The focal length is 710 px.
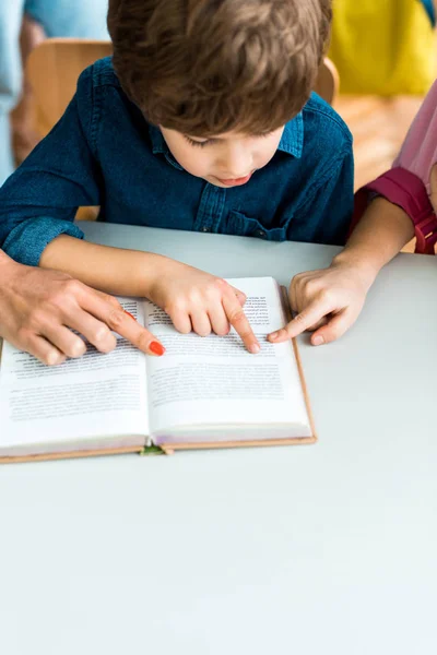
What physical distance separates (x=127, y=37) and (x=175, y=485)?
0.46 m

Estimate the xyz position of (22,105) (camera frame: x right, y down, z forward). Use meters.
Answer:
(-0.67, -0.76, 2.43)

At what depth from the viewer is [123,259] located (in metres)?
0.93

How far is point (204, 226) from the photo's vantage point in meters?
1.08

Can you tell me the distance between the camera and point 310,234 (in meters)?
1.12

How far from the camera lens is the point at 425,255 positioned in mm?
1033

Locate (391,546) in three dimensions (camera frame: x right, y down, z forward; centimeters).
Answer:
(16, 21, 68)

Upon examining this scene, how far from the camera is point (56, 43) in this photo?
4.07 feet

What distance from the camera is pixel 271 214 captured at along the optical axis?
108 centimetres

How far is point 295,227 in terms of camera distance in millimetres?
1115

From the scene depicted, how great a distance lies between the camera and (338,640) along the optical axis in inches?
24.0

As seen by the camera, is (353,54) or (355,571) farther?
(353,54)

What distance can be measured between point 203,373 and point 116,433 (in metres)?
0.12

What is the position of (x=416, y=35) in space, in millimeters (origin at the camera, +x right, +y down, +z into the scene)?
(664, -979, 2383)

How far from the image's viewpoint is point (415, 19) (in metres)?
2.35

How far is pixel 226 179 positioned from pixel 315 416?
0.98 feet

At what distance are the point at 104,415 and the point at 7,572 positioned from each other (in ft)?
0.58

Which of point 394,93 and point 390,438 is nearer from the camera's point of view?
point 390,438

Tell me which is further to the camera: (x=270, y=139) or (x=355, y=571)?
(x=270, y=139)

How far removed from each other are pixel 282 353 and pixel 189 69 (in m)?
0.34

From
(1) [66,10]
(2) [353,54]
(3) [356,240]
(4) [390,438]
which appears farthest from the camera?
(2) [353,54]

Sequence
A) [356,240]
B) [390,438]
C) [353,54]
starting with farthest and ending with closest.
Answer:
[353,54] > [356,240] > [390,438]

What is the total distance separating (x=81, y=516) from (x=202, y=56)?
45 cm
